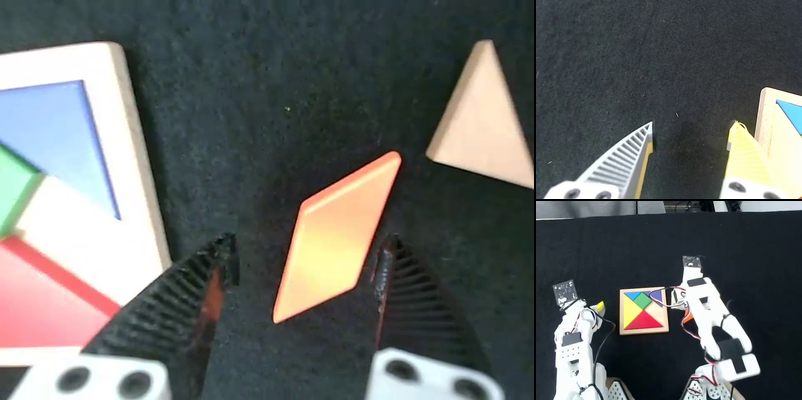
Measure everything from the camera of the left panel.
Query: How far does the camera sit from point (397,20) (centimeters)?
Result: 11.0 centimeters.
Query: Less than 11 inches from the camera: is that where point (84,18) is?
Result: Yes.
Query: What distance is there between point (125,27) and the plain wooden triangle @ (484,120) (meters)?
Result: 0.111 meters.
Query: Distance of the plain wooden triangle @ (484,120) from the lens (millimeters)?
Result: 111 millimeters.
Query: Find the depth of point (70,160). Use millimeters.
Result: 125 millimeters.
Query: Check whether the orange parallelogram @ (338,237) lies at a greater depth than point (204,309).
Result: Yes.
